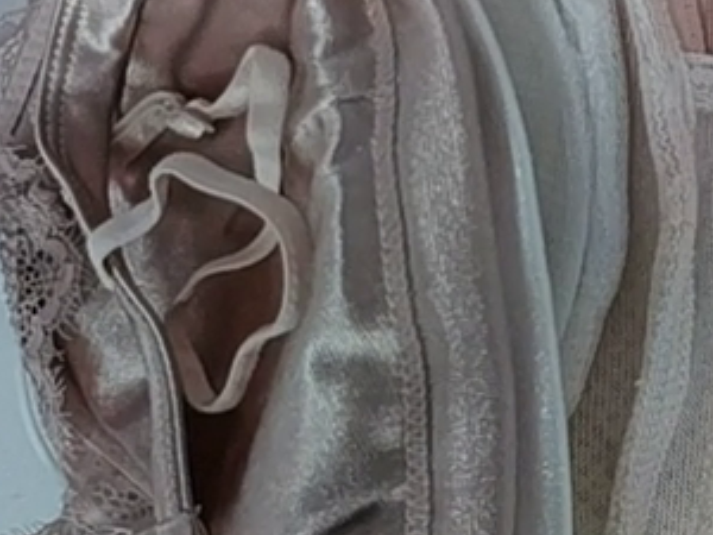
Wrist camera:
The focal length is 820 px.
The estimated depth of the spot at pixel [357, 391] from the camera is 10.4 centimetres.
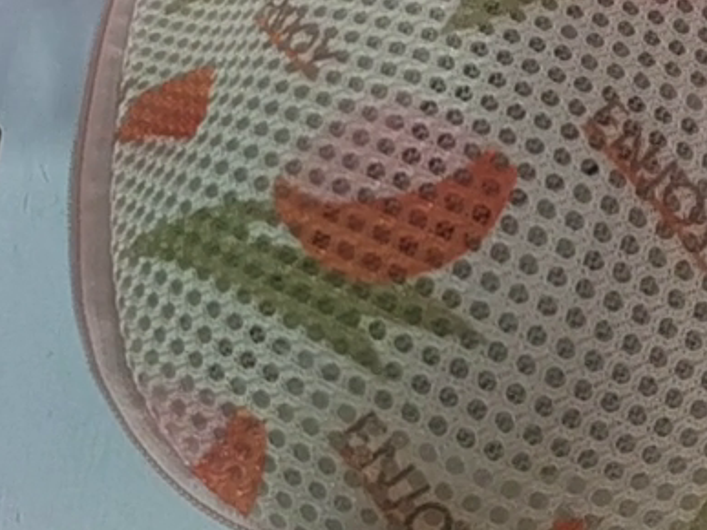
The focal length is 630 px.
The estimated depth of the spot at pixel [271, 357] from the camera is 7.6 centimetres.
